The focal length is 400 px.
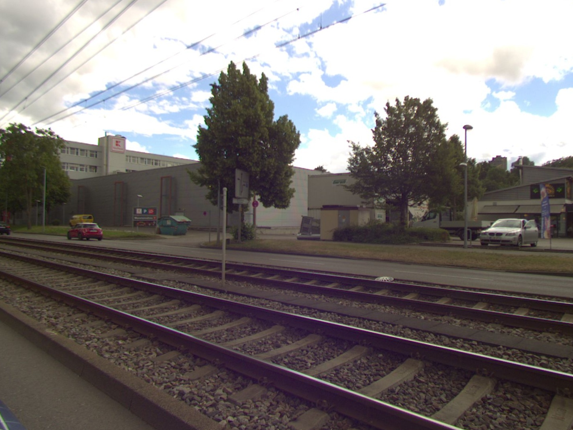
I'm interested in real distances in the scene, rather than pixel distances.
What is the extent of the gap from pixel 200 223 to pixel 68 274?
150 ft

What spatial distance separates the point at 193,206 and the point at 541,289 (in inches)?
2067

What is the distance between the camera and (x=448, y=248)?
789 inches

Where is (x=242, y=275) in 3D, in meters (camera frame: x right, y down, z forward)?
(-1.22, 1.63, 11.25)

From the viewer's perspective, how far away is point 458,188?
22.3m

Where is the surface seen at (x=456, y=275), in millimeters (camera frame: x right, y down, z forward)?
(5309, 1846, 12219)

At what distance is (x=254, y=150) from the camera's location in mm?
24674

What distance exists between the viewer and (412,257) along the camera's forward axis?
16963 mm

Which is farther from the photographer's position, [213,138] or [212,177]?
[212,177]

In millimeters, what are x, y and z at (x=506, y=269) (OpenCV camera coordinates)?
(7782, 1887, 13751)

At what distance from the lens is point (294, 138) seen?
26593 mm

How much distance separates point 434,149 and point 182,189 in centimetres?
4402

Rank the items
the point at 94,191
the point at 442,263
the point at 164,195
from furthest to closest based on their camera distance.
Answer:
1. the point at 94,191
2. the point at 164,195
3. the point at 442,263

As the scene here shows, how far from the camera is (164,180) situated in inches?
2446

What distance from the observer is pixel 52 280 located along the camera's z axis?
34.1 ft

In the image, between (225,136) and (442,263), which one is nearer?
(442,263)

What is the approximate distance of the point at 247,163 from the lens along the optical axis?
24903mm

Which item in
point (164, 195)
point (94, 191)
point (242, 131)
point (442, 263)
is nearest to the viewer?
point (442, 263)

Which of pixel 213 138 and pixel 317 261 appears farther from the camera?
pixel 213 138

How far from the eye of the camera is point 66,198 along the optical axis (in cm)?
7619

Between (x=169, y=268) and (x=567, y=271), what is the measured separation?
1297 cm

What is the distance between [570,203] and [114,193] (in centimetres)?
6749

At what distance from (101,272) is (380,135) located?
57.2 feet
